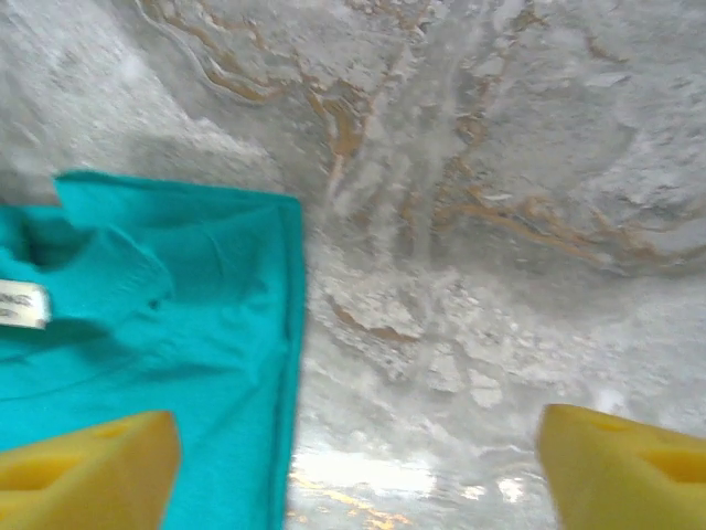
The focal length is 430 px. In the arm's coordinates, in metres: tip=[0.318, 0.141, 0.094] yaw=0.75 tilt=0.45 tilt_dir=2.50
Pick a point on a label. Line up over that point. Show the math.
Label: pixel (23, 300)
Where the gripper would land: (375, 352)
Error right in the picture ≈ -0.125 m
Error up in the picture ≈ 0.024 m
Picture right, in the arm's axes = (cos(yaw), sin(yaw)) = (cos(0.75), sin(0.75)) = (0.732, 0.682)
Picture up, in the arm's axes = (-sin(yaw), cos(yaw)) = (-0.682, 0.732)
Move = error right * picture right + error up * picture up = -0.125 * (0.732, 0.682) + 0.024 * (-0.682, 0.732) = (-0.108, -0.068) m
Target = tip + move = (0.318, 0.141) + (-0.108, -0.068) = (0.210, 0.073) m
Distance to move = sqrt((-0.108)^2 + (-0.068)^2) = 0.128 m
Already lined up (within 0.02 m)? 0.128 >= 0.02, so no
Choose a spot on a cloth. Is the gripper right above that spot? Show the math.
Cloth: pixel (168, 322)
Where the gripper would land: (375, 352)
Error right in the picture ≈ -0.079 m
Error up in the picture ≈ 0.013 m
Picture right, in the arm's axes = (cos(yaw), sin(yaw)) = (cos(0.75), sin(0.75)) = (0.732, 0.682)
Picture up, in the arm's axes = (-sin(yaw), cos(yaw)) = (-0.682, 0.732)
Move = error right * picture right + error up * picture up = -0.079 * (0.732, 0.682) + 0.013 * (-0.682, 0.732) = (-0.067, -0.044) m
Target = tip + move = (0.318, 0.141) + (-0.067, -0.044) = (0.251, 0.097) m
Distance to move = sqrt((-0.067)^2 + (-0.044)^2) = 0.080 m
Lined up (within 0.02 m)? 0.080 >= 0.02, so no
